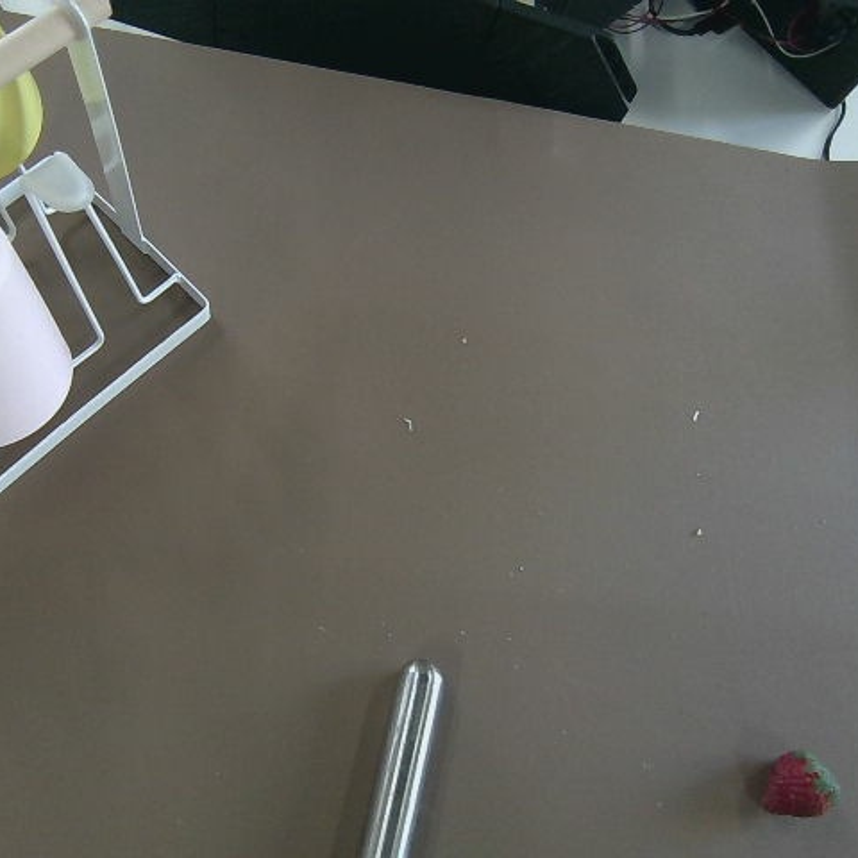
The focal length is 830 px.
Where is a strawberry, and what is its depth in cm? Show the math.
Location: (803, 787)
Edge pixels: (800, 751), (800, 815)
Apparent size = 815 - 751 = 64 px
True size ≈ 3.2 cm
Depth = focal length * true size / apparent size = 830 * 3.2 / 64 = 41.5 cm
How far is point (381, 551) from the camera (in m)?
0.449
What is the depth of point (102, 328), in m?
0.462
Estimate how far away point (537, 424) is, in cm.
48.4
